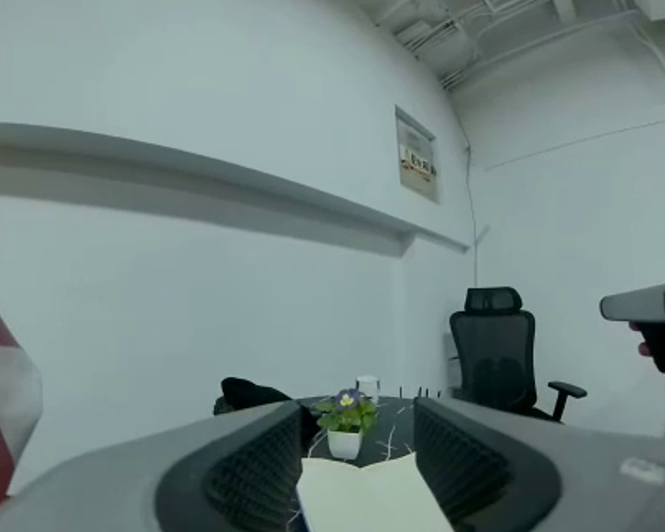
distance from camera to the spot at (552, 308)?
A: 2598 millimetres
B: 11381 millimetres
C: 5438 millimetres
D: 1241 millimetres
D: 1241 millimetres
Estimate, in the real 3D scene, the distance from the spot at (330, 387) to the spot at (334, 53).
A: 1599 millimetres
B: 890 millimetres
A: 1599 millimetres
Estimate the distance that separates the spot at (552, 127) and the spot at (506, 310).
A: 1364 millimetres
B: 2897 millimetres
A: 1364 millimetres
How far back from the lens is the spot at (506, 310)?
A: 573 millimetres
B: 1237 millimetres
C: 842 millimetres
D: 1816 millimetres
B: 1237 millimetres
